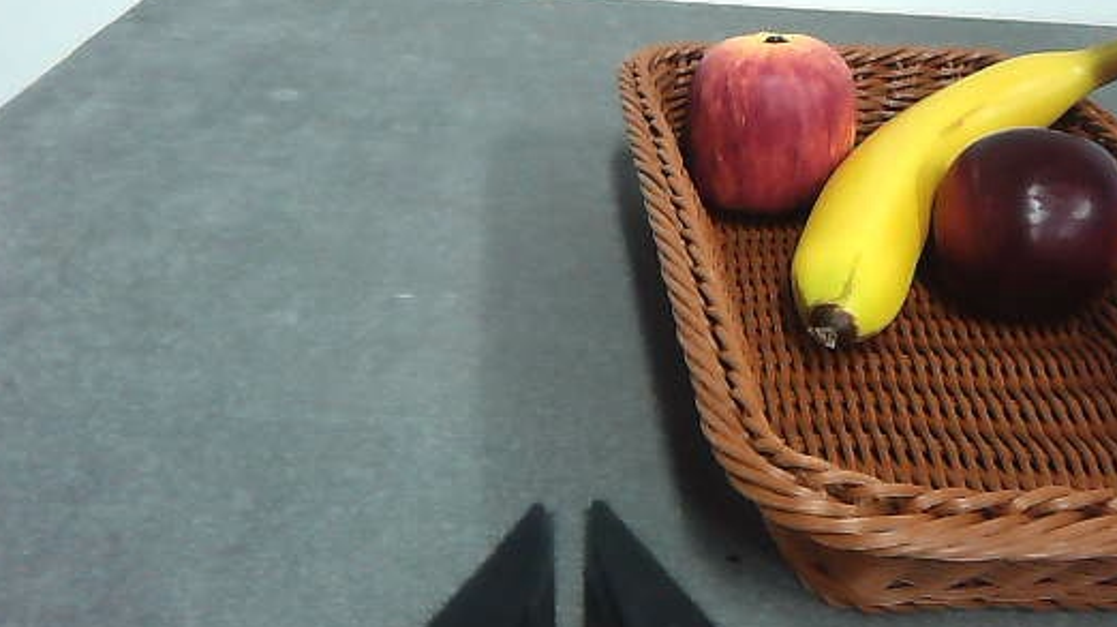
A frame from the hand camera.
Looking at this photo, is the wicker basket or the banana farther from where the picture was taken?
The banana.

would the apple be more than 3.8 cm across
Yes.

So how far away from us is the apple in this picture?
37.2 cm.

